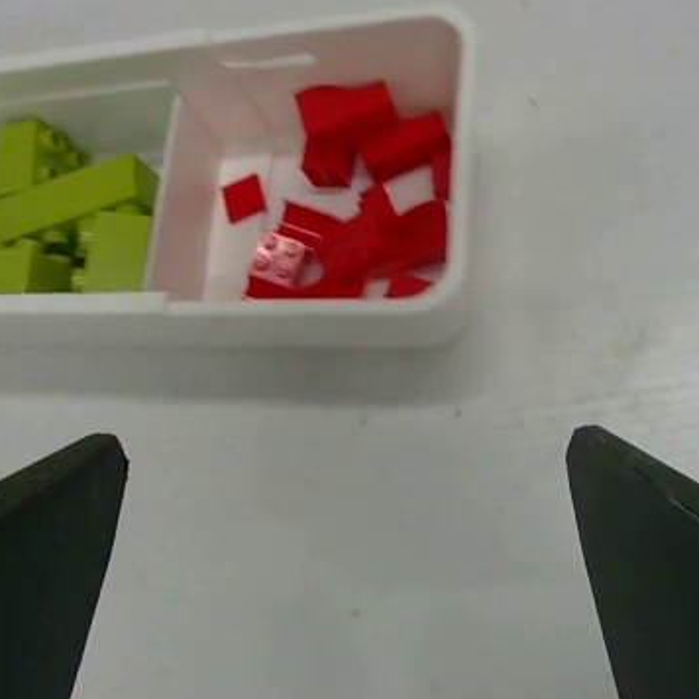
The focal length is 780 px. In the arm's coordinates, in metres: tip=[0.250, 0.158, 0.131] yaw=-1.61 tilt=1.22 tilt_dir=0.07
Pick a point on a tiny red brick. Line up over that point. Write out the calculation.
Tiny red brick: at (242, 195)
Spot straight below the gripper: (463, 513)
Offset right in the picture ≈ -0.078 m
Offset up in the picture ≈ 0.123 m
Picture right, in the arm's axes = (cos(yaw), sin(yaw)) = (cos(-1.61), sin(-1.61)) = (-0.039, -0.999)
Picture up, in the arm's axes = (-sin(yaw), cos(yaw)) = (0.999, -0.039)
Move = offset right · picture right + offset up · picture up = -0.078 · (-0.039, -0.999) + 0.123 · (0.999, -0.039) = (0.126, 0.073) m
Target = tip + move = (0.250, 0.158) + (0.126, 0.073) = (0.376, 0.231) m
Distance to move = √(0.126² + 0.073²) = 0.146 m
Lined up before moving (within 0.02 m)? 0.146 ≥ 0.02, so no
